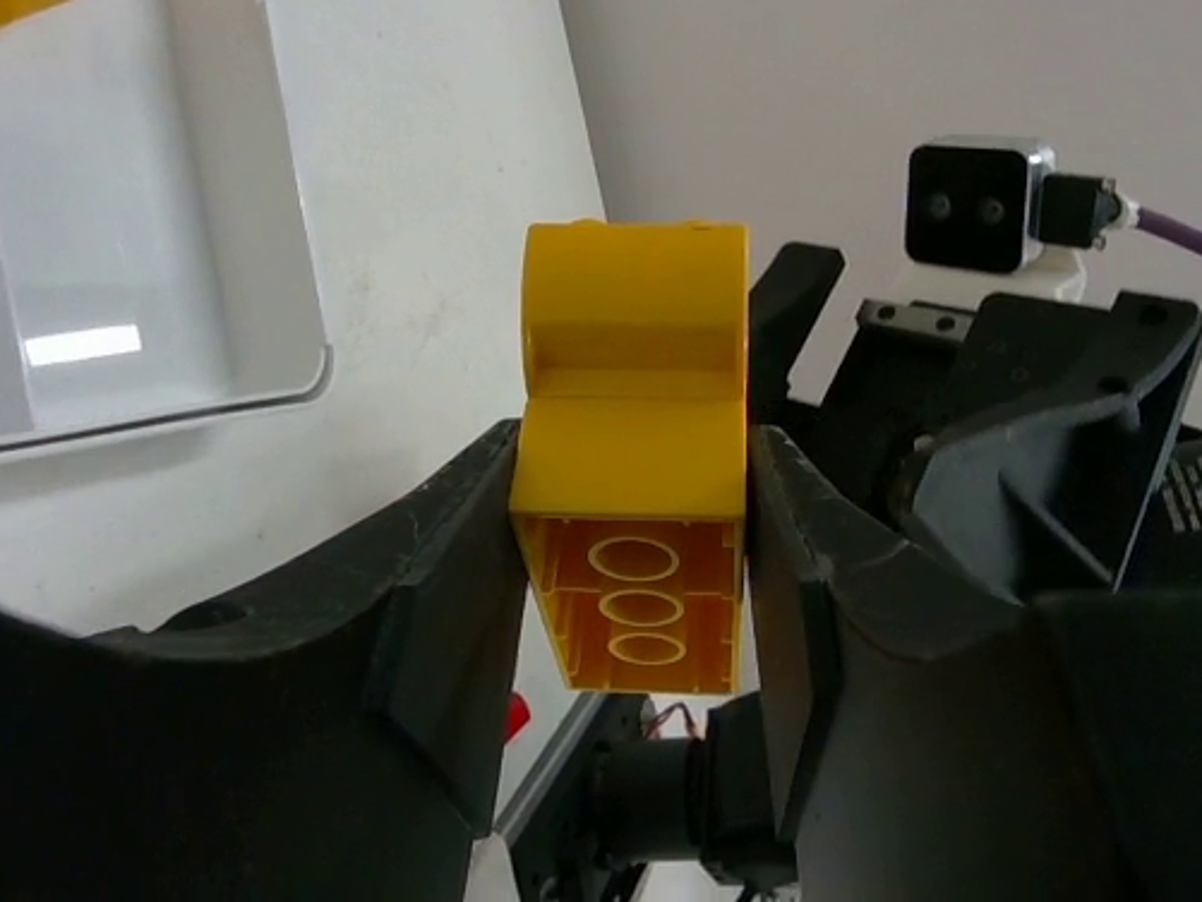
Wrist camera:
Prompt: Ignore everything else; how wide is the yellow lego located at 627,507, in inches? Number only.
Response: 1.2

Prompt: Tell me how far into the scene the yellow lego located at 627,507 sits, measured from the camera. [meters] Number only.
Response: 0.127

